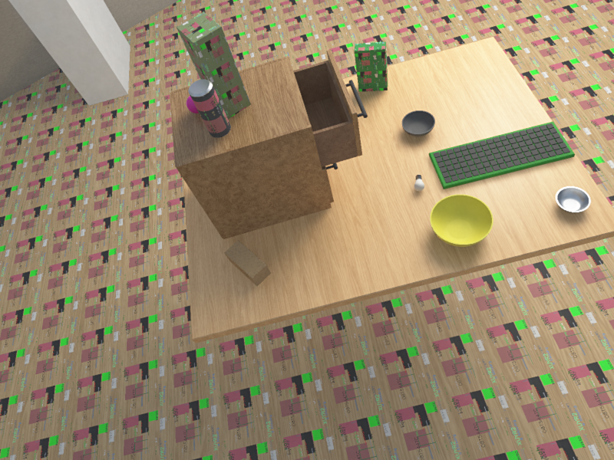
The distance separating the can at (209,108) and the box at (215,61) is roughly 0.1 metres.
Of the can at (209,108) and the keyboard at (500,155), the one nearer the lens is the can.
Measured from the camera, the closer of the box at (215,61) and the bowl at (572,199) is the box.
The distance from the camera to the spot at (558,370) is 1.7 metres.
The camera is separated from the spot at (458,107) by 1.4 metres.
Of the two, the spot at (296,87) and the spot at (391,154), the farther is the spot at (391,154).
